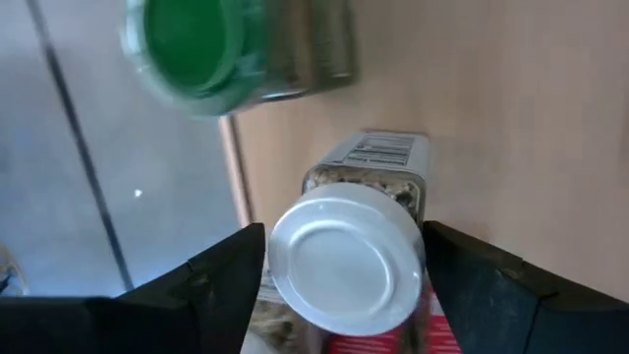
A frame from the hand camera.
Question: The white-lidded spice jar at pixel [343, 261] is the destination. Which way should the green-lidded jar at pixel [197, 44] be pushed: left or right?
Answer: Right

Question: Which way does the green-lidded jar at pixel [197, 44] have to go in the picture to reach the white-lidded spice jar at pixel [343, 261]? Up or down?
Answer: Down

